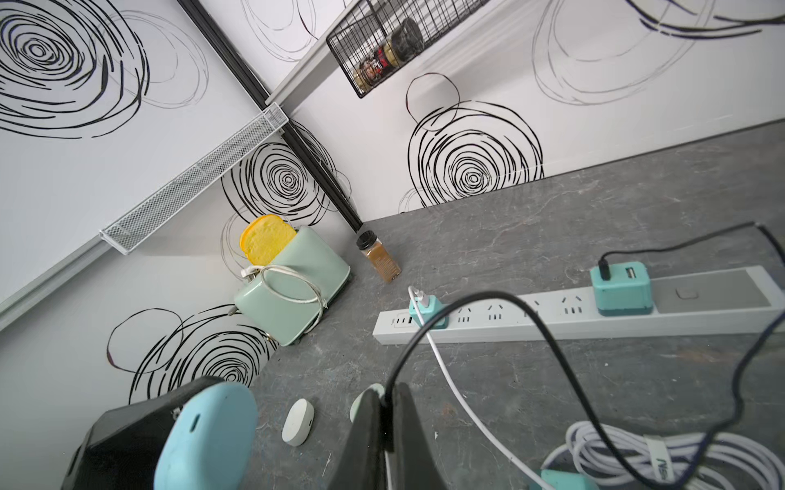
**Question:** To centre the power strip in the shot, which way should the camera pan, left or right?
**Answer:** right

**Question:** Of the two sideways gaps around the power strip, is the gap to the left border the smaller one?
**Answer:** no

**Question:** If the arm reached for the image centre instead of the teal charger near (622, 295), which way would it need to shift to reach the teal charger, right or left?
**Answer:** right

